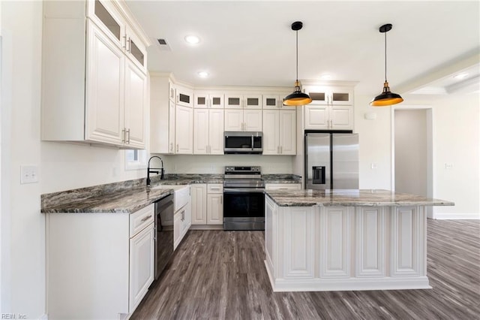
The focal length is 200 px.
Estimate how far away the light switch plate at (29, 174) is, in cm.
136.0
